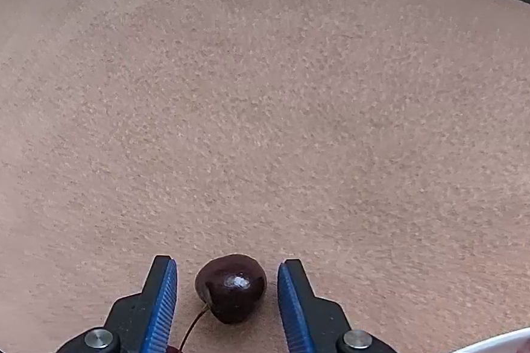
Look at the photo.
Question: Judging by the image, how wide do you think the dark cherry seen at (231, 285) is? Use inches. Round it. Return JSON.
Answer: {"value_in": 1}

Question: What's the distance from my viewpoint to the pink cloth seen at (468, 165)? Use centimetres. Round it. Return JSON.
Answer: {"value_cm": 12}

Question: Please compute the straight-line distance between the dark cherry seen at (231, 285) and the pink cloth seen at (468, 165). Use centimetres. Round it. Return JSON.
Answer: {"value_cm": 10}

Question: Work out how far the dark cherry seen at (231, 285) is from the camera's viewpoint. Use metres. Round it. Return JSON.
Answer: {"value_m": 0.12}

